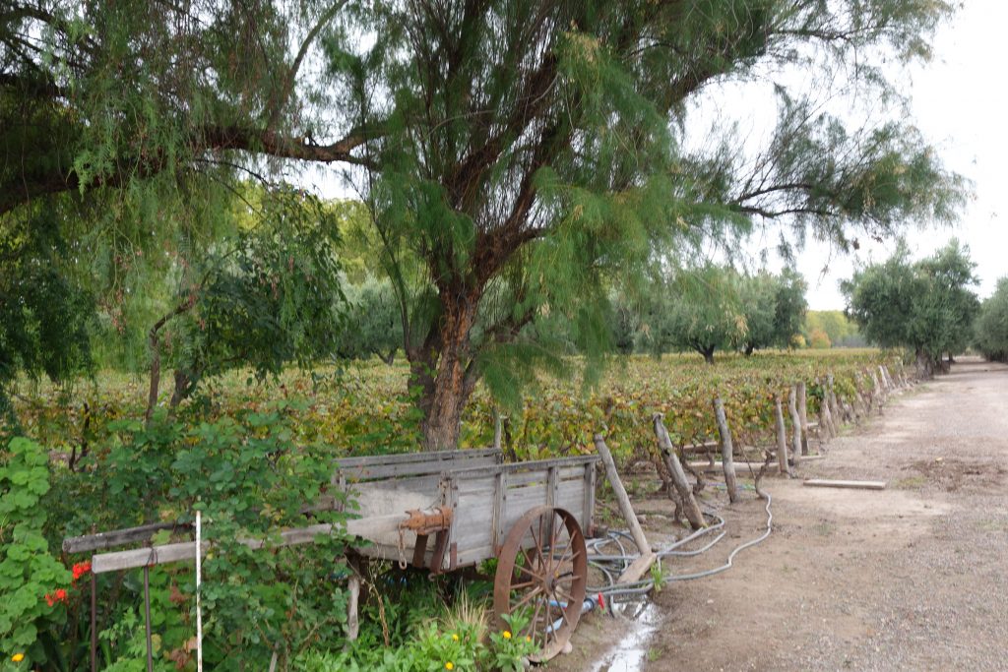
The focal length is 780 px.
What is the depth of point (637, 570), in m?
6.18
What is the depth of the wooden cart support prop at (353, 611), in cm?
419.5
